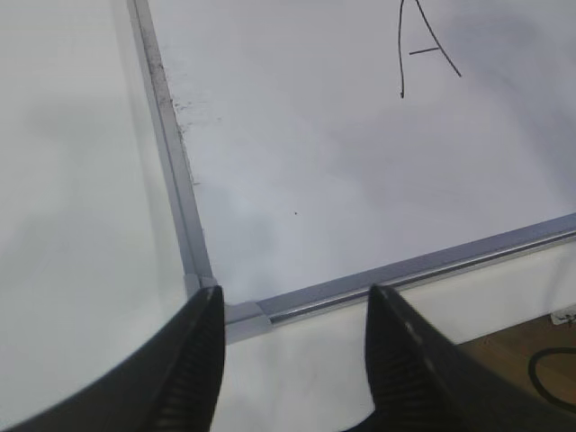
**Question:** For this photo, is point [571, 85] or point [143, 229] closer to the camera? Answer in a sentence.
**Answer:** Point [143, 229] is closer to the camera.

**Question:** Guess how far point [300, 48] is from the lens. Tell me briefly.
**Answer:** Maybe 38.6 centimetres.

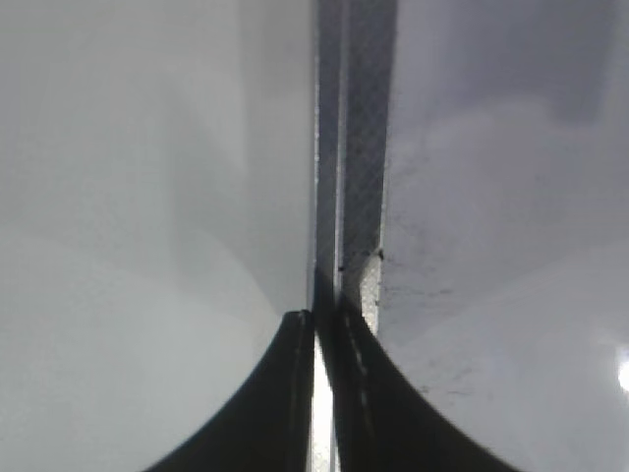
**Question:** Guess how far point [261, 354] is from the lens. Tell me briefly.
**Answer:** Maybe 12.6 centimetres.

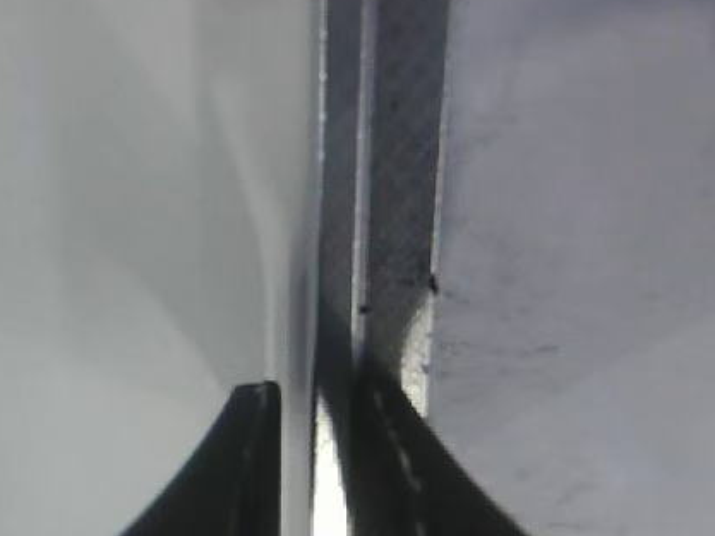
**Question:** Guess how far point [342, 53] is from the lens. Tell me briefly.
**Answer:** Maybe 10.4 centimetres.

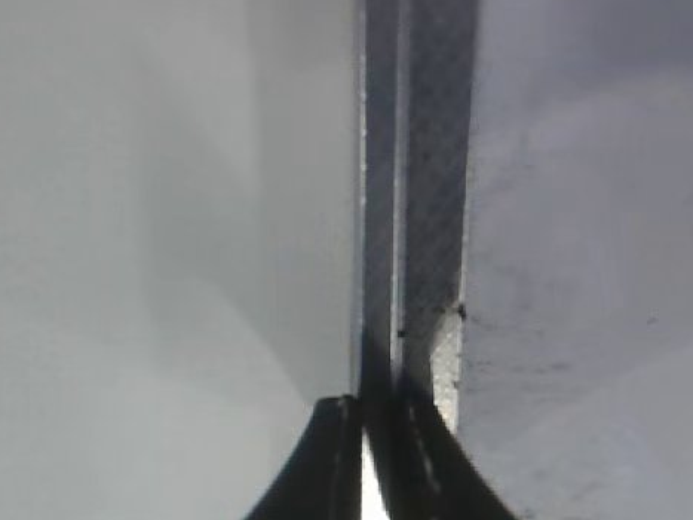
**Question:** Guess how far point [500, 468] is from the lens. Tell me briefly.
**Answer:** Maybe 12.5 centimetres.

